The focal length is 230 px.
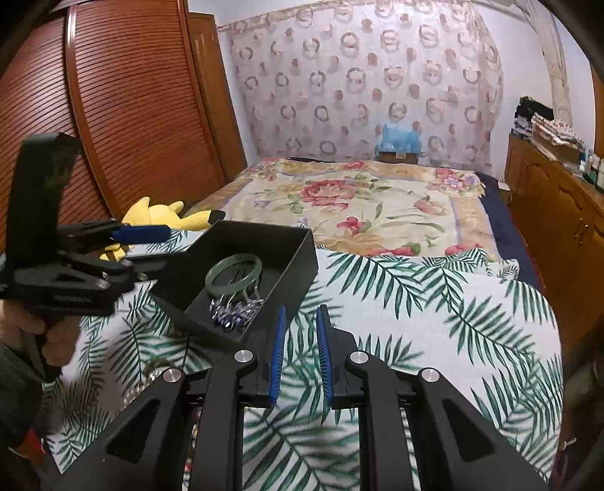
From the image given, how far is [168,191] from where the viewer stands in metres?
0.99

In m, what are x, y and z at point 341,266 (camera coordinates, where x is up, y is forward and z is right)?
(-0.013, 0.259, 0.046)

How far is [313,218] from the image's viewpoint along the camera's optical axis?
2.880ft

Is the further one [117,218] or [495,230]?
[117,218]

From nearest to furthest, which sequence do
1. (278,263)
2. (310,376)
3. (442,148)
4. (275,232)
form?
1. (310,376)
2. (275,232)
3. (278,263)
4. (442,148)

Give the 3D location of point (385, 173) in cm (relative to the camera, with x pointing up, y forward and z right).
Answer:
(41.6, 109.1, 43.7)

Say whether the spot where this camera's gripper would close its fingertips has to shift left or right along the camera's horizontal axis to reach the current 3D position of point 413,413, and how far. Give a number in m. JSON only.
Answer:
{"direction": "right", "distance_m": 0.037}

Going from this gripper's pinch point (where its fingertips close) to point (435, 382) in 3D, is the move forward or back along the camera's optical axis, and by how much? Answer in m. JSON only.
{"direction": "back", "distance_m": 0.070}

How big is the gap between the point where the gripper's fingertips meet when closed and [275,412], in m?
0.09

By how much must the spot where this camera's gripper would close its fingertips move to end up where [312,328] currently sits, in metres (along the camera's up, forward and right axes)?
(-0.031, 0.076, 0.009)

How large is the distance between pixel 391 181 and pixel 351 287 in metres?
0.97

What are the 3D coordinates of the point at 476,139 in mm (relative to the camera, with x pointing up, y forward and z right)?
(897, 1259, 1374)

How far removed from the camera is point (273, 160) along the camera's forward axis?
1391 mm

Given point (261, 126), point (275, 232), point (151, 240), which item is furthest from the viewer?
point (261, 126)

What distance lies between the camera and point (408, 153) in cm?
148.2

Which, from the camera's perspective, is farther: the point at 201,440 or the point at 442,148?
the point at 442,148

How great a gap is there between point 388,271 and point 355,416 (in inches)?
6.00

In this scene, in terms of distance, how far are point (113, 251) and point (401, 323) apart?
0.79 m

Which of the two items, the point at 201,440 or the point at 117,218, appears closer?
the point at 201,440

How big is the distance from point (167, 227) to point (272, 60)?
83.00 inches

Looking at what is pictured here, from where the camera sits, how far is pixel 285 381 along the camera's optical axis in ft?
0.56

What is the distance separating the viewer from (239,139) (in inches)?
81.80

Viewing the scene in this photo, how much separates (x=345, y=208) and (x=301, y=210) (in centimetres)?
17.9

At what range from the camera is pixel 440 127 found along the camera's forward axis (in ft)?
4.50

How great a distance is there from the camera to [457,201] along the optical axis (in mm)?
827

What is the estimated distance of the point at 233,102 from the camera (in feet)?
6.13

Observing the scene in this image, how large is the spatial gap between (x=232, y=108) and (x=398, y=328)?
2.38 metres
